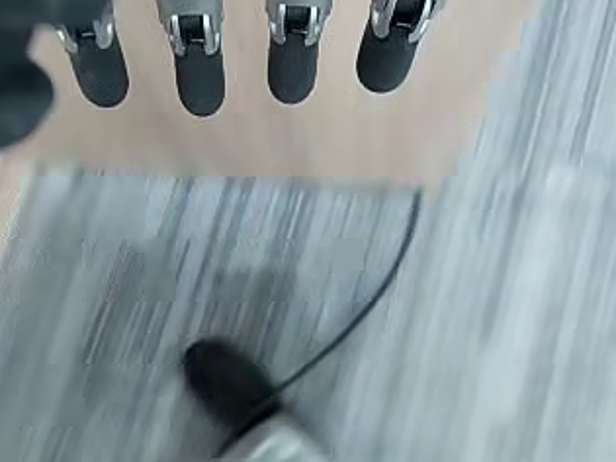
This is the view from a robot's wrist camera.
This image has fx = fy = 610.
Input: Is the point at (x=497, y=30) nearer to the camera than the point at (x=171, y=190), or the other way round?
[1] the point at (x=171, y=190)
[2] the point at (x=497, y=30)
Output: 2
Input: Is the point at (x=57, y=269) nearer to the camera than the point at (x=601, y=26), or the other way round?
[1] the point at (x=57, y=269)
[2] the point at (x=601, y=26)
Output: 1
Input: How far does the camera sit from the point at (x=14, y=255)?
[1] 0.318 m
[2] 0.164 m
[3] 0.614 m
[4] 1.186 m
Output: 3
